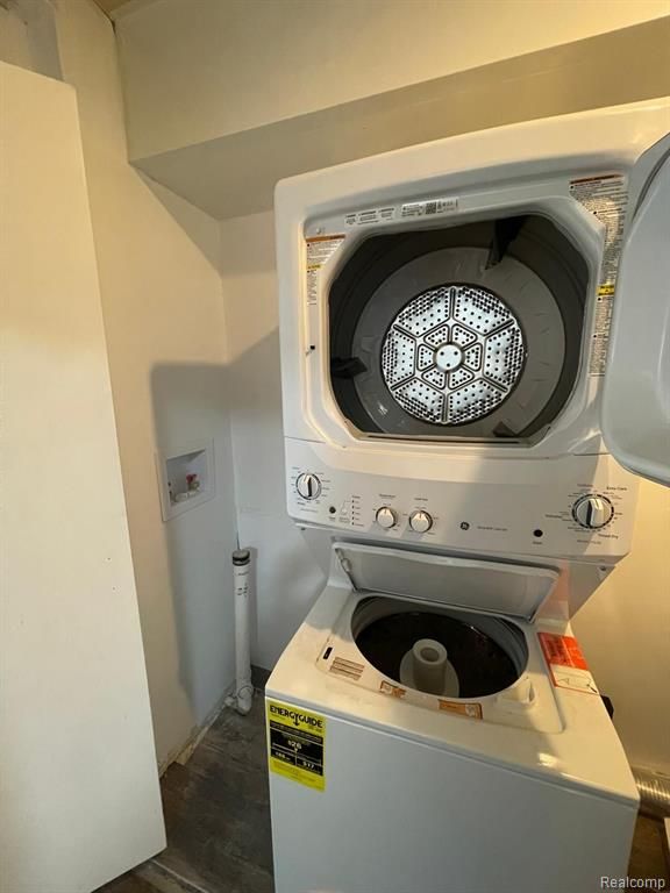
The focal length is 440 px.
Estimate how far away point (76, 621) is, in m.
0.902
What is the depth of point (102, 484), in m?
0.914
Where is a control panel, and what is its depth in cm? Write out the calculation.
Pixel: (475, 504)
Edge pixels: (290, 497), (632, 514)
Size in the image = √((632 − 290)² + (514 − 497)²) = 342 px
Actual size ≈ 58.6 cm
Distance = focal length × actual size / size in the image = 440 × 58.6 / 342 = 75.4 cm
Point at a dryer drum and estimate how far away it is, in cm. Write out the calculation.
Pixel: (457, 329)
Edge pixels: (332, 366), (585, 294)
Size in the image = √((585 − 332)² + (366 − 294)²) = 263 px
Actual size ≈ 49.9 cm
Distance = focal length × actual size / size in the image = 440 × 49.9 / 263 = 83.5 cm
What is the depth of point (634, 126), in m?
0.610
